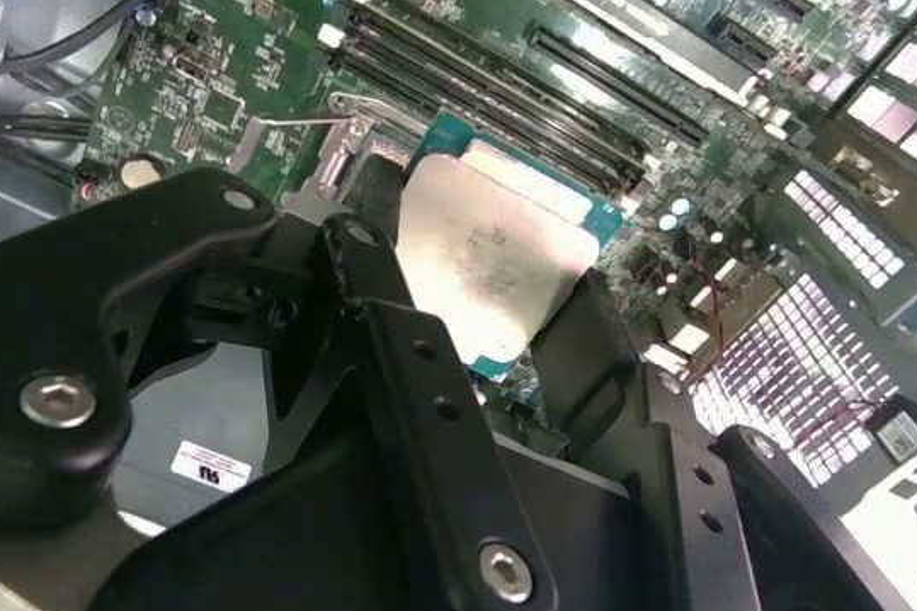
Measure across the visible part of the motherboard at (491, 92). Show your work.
Real size ≈ 33.0 cm
Opposite edges: (102, 92), (844, 92)
Size in pixels = 844 - 102 = 742 px
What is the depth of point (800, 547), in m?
0.10
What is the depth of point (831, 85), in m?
0.29
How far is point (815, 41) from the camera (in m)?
0.28
